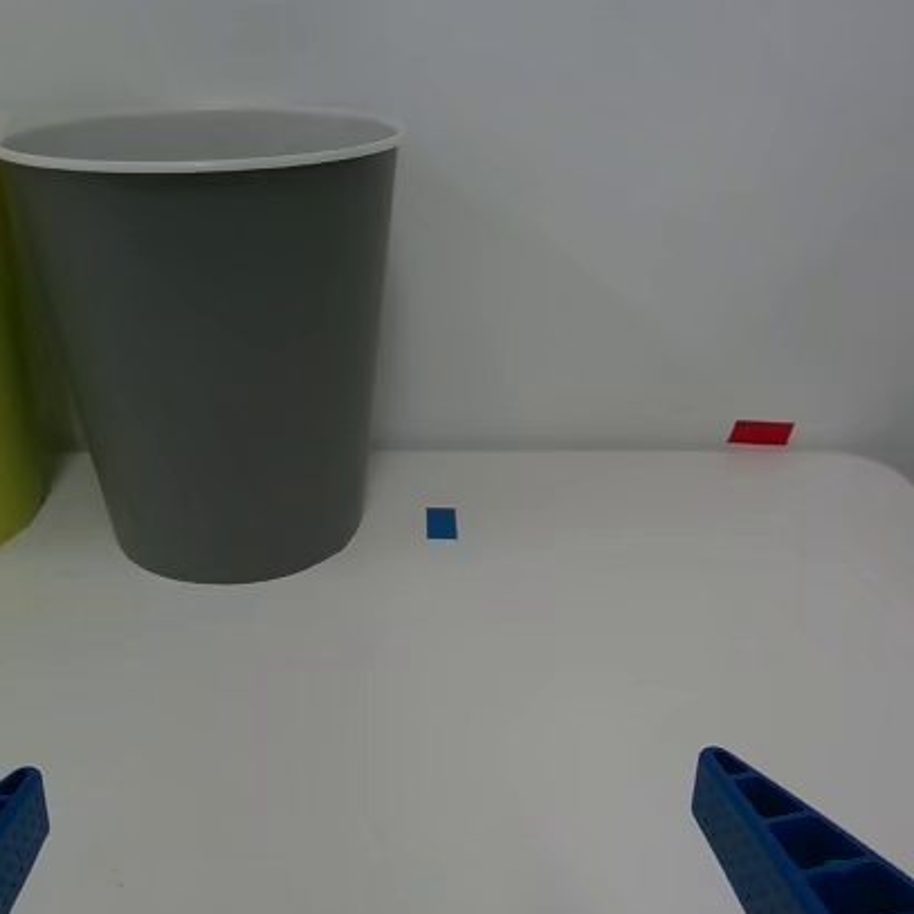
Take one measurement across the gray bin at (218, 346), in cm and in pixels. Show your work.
Real size ≈ 28.7 cm
Edge pixels: (194, 111), (194, 582)
Size in pixels = 582 − 111 = 471 px
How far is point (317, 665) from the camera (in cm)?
44.5
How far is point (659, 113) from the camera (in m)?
0.507
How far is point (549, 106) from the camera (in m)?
0.512
